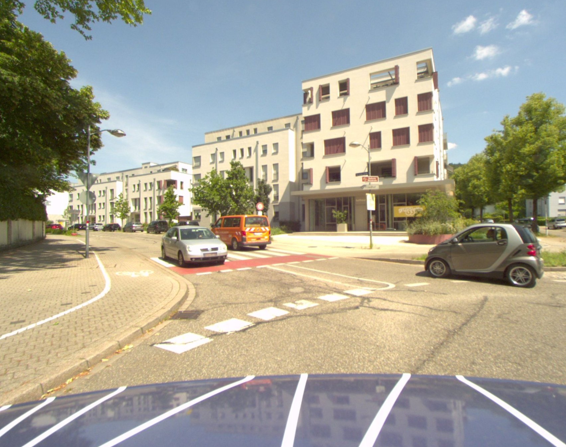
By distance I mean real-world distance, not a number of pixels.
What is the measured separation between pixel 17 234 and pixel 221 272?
13.3 metres

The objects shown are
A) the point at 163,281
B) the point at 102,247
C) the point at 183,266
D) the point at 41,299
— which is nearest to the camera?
the point at 41,299

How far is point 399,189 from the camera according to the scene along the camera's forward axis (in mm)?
27158

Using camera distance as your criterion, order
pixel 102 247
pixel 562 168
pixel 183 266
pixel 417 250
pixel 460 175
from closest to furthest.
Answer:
pixel 183 266, pixel 417 250, pixel 102 247, pixel 562 168, pixel 460 175

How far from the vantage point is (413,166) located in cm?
2667

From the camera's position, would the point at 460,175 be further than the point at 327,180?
Yes

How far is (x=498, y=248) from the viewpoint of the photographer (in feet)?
25.6

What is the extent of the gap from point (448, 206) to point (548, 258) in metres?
12.2

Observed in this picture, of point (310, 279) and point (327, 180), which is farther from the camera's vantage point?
point (327, 180)

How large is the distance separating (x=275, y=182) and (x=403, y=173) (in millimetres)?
19213

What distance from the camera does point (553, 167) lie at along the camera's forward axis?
2236 centimetres

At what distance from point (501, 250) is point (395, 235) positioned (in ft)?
58.1

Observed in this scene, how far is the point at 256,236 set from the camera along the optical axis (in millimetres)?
16476

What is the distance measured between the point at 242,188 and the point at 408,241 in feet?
46.0

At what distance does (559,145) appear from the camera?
77.1 feet

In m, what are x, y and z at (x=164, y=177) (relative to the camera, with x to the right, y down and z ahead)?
(-22.03, -8.76, 59.07)

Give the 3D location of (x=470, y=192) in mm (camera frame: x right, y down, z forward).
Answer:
(36865, -6043, 56715)

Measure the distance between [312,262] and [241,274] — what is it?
3566 millimetres

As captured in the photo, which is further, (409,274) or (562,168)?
(562,168)

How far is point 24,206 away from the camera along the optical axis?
1733 cm

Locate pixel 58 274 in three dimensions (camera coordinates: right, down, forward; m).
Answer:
(-7.36, 1.67, 10.62)

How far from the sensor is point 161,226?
40898 millimetres

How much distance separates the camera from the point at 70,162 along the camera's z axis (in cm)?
1728
